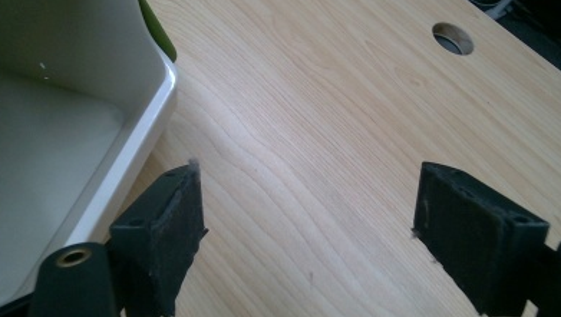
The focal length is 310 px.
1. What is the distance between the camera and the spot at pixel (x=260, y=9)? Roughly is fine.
It's about 29 cm away.
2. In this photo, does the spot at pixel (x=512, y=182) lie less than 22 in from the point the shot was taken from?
Yes.
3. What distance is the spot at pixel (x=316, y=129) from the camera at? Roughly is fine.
Roughly 24 cm from the viewpoint.
